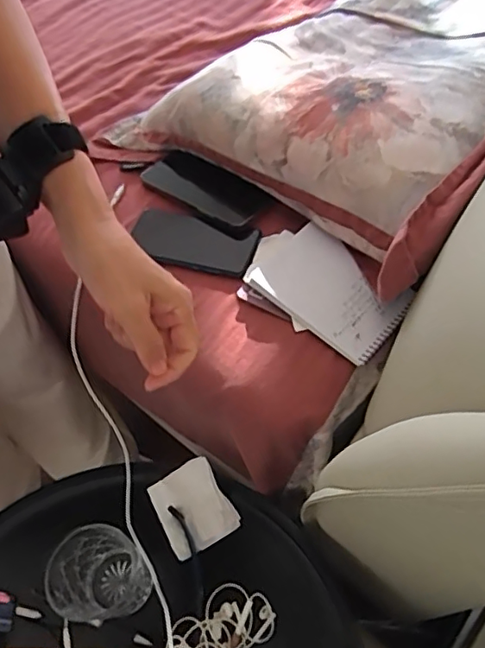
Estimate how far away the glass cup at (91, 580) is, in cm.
55.3
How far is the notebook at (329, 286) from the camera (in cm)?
57.5
